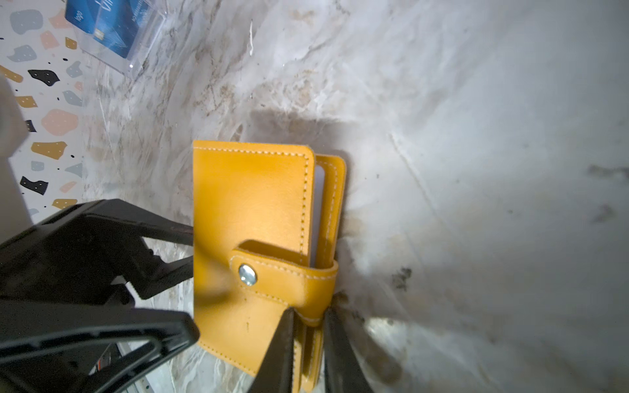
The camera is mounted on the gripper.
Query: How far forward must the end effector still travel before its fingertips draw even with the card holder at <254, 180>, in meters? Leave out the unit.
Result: 0.024
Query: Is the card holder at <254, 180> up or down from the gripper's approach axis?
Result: up
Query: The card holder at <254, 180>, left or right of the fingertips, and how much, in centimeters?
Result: 2.2 to the left
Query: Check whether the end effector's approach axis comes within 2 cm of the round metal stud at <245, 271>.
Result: No
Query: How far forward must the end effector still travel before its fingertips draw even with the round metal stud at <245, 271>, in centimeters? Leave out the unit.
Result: 1.0
